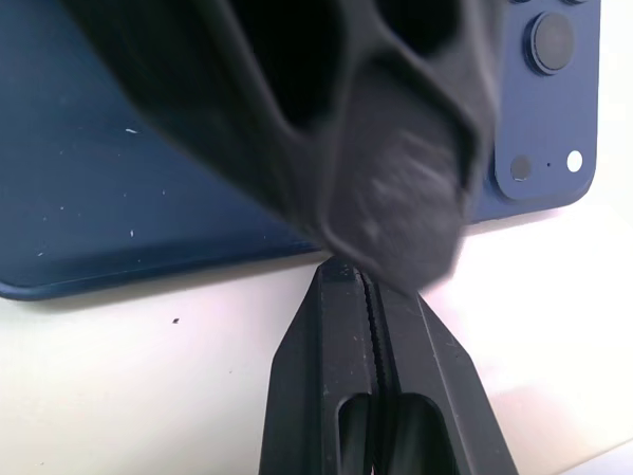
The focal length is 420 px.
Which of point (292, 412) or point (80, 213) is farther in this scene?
point (80, 213)

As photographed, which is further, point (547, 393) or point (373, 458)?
point (547, 393)

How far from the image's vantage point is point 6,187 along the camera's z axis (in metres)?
0.08

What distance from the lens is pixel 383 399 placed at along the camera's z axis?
0.06 m

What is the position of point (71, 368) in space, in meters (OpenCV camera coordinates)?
(-0.055, 0.029, 0.092)

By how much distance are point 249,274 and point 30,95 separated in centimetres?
5.7

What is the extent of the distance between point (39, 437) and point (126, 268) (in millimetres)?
40

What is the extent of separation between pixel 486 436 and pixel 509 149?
0.328ft

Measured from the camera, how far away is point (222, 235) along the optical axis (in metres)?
0.09

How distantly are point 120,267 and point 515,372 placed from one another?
110 millimetres

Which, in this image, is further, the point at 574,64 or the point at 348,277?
the point at 574,64

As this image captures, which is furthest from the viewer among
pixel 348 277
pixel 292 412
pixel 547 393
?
pixel 547 393

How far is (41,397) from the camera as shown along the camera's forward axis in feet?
0.29

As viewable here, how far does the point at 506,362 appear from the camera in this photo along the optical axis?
12.1 centimetres

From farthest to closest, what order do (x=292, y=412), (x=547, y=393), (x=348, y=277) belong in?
1. (x=547, y=393)
2. (x=348, y=277)
3. (x=292, y=412)

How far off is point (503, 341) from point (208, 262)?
0.09 metres

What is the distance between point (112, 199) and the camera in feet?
0.28

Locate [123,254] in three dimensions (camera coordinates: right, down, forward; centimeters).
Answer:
(-4.1, 0.4, 8.7)

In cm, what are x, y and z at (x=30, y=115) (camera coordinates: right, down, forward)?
(-5.6, -2.4, 8.0)

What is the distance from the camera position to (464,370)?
0.209 feet

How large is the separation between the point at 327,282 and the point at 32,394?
2.74 inches

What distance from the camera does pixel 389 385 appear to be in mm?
60

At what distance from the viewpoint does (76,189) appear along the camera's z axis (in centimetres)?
8.4
